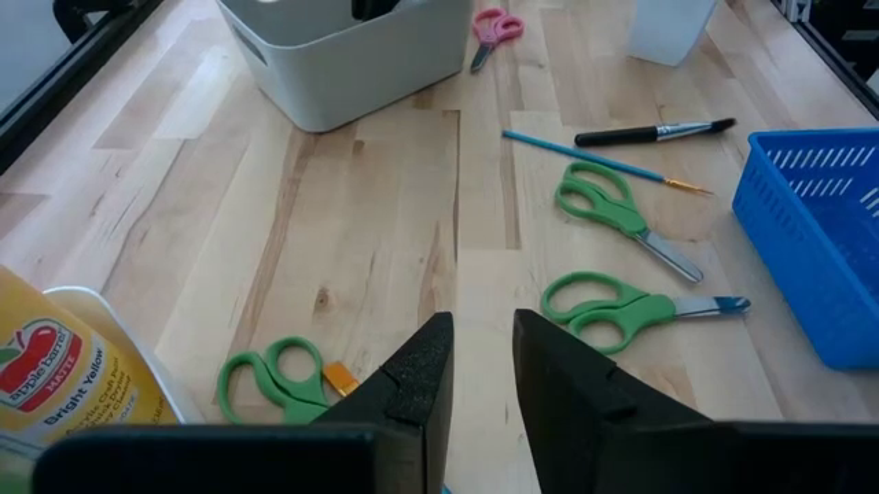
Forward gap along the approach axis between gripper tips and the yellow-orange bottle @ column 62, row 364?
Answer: approx. 3.6 centimetres
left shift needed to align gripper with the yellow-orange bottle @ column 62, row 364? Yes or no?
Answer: yes
